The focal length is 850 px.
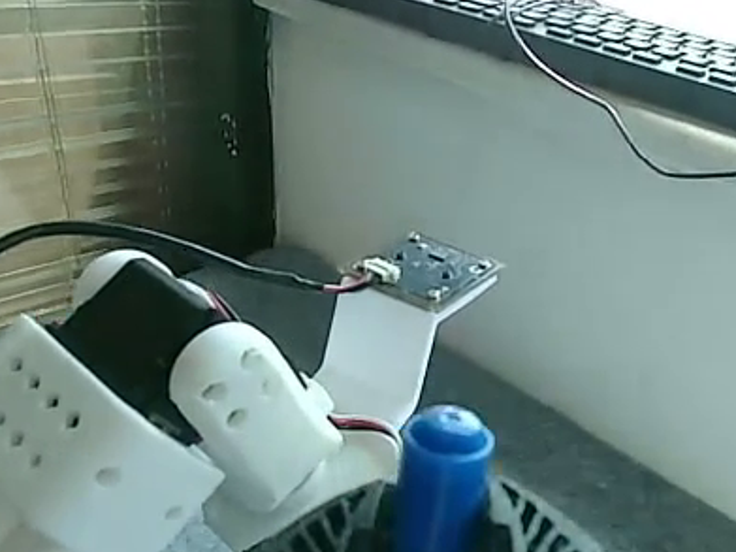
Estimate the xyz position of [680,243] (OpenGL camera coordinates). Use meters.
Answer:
(0.198, 0.021, -0.524)

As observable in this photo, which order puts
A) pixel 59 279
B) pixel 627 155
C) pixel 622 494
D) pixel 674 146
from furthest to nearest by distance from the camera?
pixel 59 279
pixel 622 494
pixel 627 155
pixel 674 146

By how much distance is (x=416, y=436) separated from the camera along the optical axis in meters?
0.115

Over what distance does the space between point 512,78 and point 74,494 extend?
43.6cm

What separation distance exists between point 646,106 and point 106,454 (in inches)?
15.71

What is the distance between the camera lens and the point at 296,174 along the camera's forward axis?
831 millimetres

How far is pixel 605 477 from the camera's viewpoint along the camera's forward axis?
1.971ft

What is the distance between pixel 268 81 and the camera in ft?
2.670

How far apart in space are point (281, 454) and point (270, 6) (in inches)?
22.72

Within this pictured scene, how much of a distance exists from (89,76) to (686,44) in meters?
0.476

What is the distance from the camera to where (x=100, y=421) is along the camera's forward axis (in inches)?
7.13

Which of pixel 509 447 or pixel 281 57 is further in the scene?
pixel 281 57

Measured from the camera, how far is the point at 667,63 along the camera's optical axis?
48.5 centimetres

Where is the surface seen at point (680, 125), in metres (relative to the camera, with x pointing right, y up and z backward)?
(0.176, 0.086, -0.469)

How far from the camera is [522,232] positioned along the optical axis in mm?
630

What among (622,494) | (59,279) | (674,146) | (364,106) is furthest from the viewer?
(59,279)

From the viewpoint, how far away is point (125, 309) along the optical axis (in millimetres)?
206

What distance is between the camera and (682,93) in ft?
1.543

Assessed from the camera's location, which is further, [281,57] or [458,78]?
[281,57]

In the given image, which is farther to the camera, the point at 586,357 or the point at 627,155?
the point at 586,357

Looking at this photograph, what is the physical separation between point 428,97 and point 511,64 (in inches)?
4.51

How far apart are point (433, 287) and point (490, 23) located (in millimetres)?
337

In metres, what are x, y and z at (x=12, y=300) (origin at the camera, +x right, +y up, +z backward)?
(-0.302, -0.023, -0.777)
